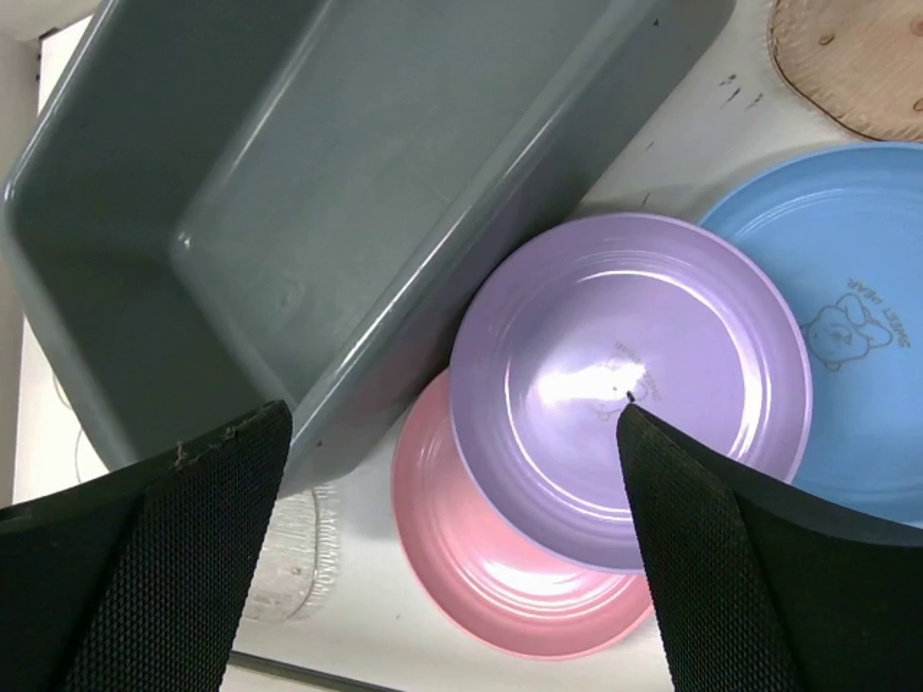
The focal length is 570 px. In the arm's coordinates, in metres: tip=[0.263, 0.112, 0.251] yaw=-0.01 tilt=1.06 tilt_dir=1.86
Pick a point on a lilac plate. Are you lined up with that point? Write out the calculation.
Lilac plate: pixel (616, 309)
Spot straight below the gripper: (640, 412)
Gap right in the image ≈ -0.006 m
Gap up in the image ≈ 0.061 m
Image right, in the arm's axes = (cos(yaw), sin(yaw)) = (cos(-0.01), sin(-0.01)) = (1.000, -0.010)
Image up, in the arm's axes = (-sin(yaw), cos(yaw)) = (0.010, 1.000)
Move = gap right * image right + gap up * image up = -0.006 * (1.000, -0.010) + 0.061 * (0.010, 1.000) = (-0.005, 0.061) m
Goal = tip + move = (0.263, 0.112) + (-0.005, 0.061) = (0.258, 0.173) m
Length of the move = sqrt((-0.005)^2 + 0.061^2) = 0.061 m
Lined up (within 0.02 m)? 0.061 >= 0.02, so no
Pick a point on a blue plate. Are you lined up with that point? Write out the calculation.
Blue plate: pixel (828, 222)
Spot straight below the gripper: (640, 412)
Gap right in the image ≈ 0.108 m
Gap up in the image ≈ 0.106 m
Image right, in the arm's axes = (cos(yaw), sin(yaw)) = (cos(-0.01), sin(-0.01)) = (1.000, -0.010)
Image up, in the arm's axes = (-sin(yaw), cos(yaw)) = (0.010, 1.000)
Move = gap right * image right + gap up * image up = 0.108 * (1.000, -0.010) + 0.106 * (0.010, 1.000) = (0.109, 0.105) m
Goal = tip + move = (0.263, 0.112) + (0.109, 0.105) = (0.372, 0.217) m
Length of the move = sqrt(0.109^2 + 0.105^2) = 0.151 m
Lined up (within 0.02 m)? 0.151 >= 0.02, so no
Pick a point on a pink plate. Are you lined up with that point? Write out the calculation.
Pink plate: pixel (527, 601)
Spot straight below the gripper: (640, 412)
Gap right in the image ≈ -0.077 m
Gap up in the image ≈ -0.127 m
Image right, in the arm's axes = (cos(yaw), sin(yaw)) = (cos(-0.01), sin(-0.01)) = (1.000, -0.010)
Image up, in the arm's axes = (-sin(yaw), cos(yaw)) = (0.010, 1.000)
Move = gap right * image right + gap up * image up = -0.077 * (1.000, -0.010) + (-0.127) * (0.010, 1.000) = (-0.078, -0.126) m
Goal = tip + move = (0.263, 0.112) + (-0.078, -0.126) = (0.185, -0.014) m
Length of the move = sqrt((-0.078)^2 + (-0.126)^2) = 0.148 m
Lined up (within 0.02 m)? 0.148 >= 0.02, so no
